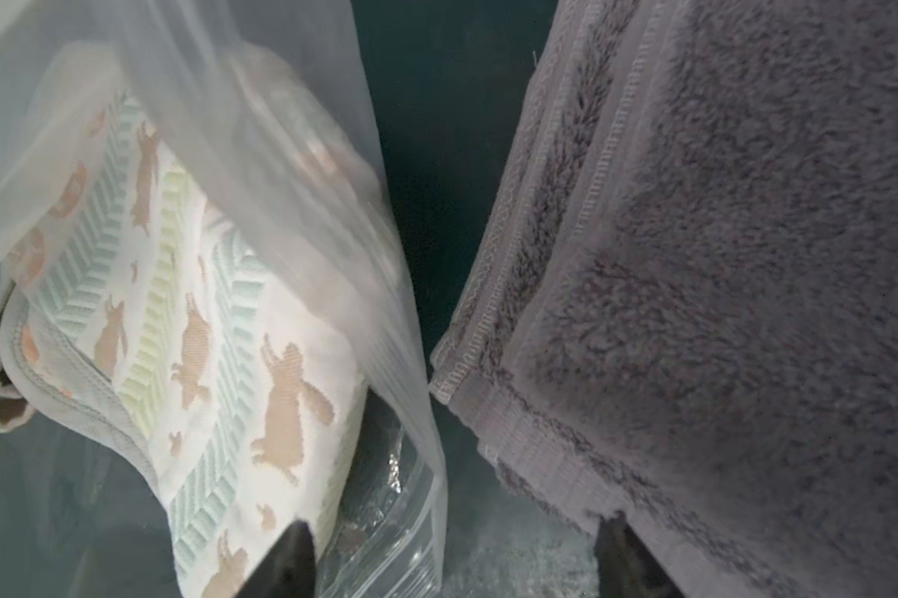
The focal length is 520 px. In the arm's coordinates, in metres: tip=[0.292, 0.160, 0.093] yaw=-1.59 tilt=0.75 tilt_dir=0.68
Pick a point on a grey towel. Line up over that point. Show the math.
Grey towel: at (837, 343)
Going straight down, the gripper lands at: (546, 473)
Gap right in the picture ≈ 0.065 m
Gap up in the picture ≈ 0.037 m
Picture right, in the arm's axes = (cos(yaw), sin(yaw)) = (cos(-1.59), sin(-1.59)) = (-0.019, -1.000)
Picture up, in the arm's axes = (-sin(yaw), cos(yaw)) = (1.000, -0.019)
Move = gap right × picture right + gap up × picture up = 0.065 × (-0.019, -1.000) + 0.037 × (1.000, -0.019) = (0.036, -0.066) m
Target = tip + move = (0.292, 0.160) + (0.036, -0.066) = (0.328, 0.094) m
Length of the move = √(0.036² + (-0.066)²) = 0.075 m
Already lined up (within 0.02 m)? 0.075 ≥ 0.02, so no
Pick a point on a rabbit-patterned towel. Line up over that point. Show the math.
Rabbit-patterned towel: at (158, 343)
Going straight down, the gripper lands at: (546, 473)
Gap right in the picture ≈ -0.152 m
Gap up in the picture ≈ 0.029 m
Picture right, in the arm's axes = (cos(yaw), sin(yaw)) = (cos(-1.59), sin(-1.59)) = (-0.019, -1.000)
Picture up, in the arm's axes = (-sin(yaw), cos(yaw)) = (1.000, -0.019)
Move = gap right × picture right + gap up × picture up = -0.152 × (-0.019, -1.000) + 0.029 × (1.000, -0.019) = (0.032, 0.151) m
Target = tip + move = (0.292, 0.160) + (0.032, 0.151) = (0.324, 0.311) m
Length of the move = √(0.032² + 0.151²) = 0.154 m
Already lined up (within 0.02 m)? 0.154 ≥ 0.02, so no
